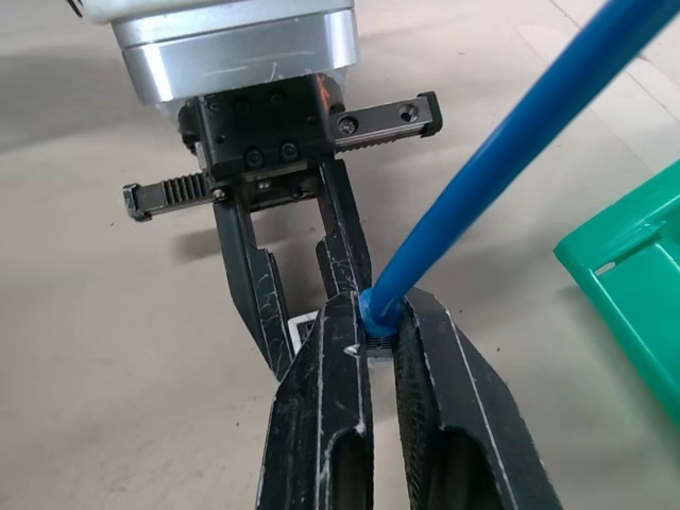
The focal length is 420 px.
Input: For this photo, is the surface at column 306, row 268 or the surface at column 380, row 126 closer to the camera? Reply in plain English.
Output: Going with the surface at column 380, row 126.
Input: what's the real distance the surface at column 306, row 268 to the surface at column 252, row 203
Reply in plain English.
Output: Around 3.4 cm, point to point.
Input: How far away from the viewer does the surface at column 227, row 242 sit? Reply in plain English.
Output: Depth: 13.3 cm.
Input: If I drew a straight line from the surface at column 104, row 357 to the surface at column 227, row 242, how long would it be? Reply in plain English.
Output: It comes to 5.8 cm.
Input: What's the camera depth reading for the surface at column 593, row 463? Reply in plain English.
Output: About 12.5 cm.
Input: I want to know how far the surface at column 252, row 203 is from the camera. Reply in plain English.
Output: I'd estimate 14.9 cm.
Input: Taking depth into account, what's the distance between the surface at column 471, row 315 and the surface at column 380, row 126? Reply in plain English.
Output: Estimated: 7.4 cm.
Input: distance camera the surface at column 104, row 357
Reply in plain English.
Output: It's 14.0 cm away.
